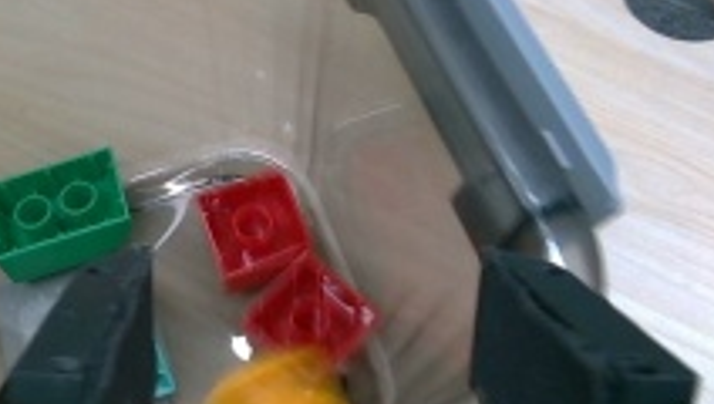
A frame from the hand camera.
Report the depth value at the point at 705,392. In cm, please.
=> 25.4 centimetres
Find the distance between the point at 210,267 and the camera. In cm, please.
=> 26.3 centimetres
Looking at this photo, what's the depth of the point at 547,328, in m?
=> 0.085 metres
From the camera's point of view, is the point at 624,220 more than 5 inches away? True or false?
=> True
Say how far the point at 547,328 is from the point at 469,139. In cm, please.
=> 6.7 centimetres
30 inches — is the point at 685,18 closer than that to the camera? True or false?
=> True
